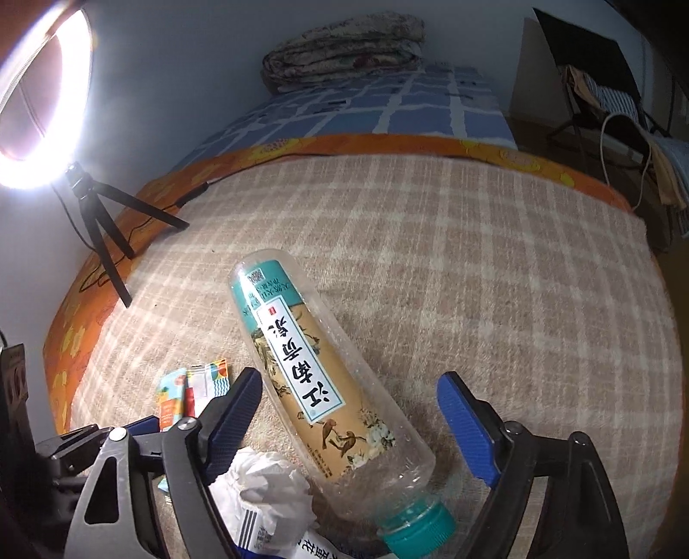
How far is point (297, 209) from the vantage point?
266mm

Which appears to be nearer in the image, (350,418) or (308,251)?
(350,418)

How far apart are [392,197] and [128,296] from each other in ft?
1.13

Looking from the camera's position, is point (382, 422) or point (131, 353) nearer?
point (382, 422)

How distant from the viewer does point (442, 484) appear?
113mm

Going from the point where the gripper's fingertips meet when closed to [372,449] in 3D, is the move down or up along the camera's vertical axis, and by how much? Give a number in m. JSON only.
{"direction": "down", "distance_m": 0.021}

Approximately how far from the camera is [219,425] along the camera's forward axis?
0.237 ft

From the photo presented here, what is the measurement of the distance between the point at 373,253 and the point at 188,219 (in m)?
0.29

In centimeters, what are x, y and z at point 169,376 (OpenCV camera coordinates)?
(-15.2, 6.7, 18.4)

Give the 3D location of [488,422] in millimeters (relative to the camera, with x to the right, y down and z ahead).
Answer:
(46, 40, 70)

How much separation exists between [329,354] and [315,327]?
1.6cm

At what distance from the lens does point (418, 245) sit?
0.677 feet

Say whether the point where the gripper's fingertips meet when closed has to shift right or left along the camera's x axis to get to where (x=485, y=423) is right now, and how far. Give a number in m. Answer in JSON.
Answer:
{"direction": "right", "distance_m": 0.044}

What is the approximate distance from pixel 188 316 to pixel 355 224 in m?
0.18

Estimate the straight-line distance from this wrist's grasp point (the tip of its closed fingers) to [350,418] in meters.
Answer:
0.03

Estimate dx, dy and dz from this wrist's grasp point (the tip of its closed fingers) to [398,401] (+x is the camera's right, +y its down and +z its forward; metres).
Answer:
(0.030, 0.024, 0.017)

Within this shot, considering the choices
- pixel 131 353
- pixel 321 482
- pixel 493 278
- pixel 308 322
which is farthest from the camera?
pixel 131 353

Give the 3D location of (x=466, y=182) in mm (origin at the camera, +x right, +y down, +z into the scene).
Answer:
(125, -122, 238)

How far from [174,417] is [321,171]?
0.30 meters

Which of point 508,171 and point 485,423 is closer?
point 485,423

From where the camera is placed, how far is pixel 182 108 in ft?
2.13

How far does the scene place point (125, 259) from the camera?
355 millimetres

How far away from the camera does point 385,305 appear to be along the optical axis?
0.18 metres

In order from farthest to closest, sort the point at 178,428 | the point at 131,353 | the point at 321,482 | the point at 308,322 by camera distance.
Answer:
the point at 131,353
the point at 308,322
the point at 321,482
the point at 178,428

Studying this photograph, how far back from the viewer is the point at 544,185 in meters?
0.22

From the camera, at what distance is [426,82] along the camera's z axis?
24.99 inches
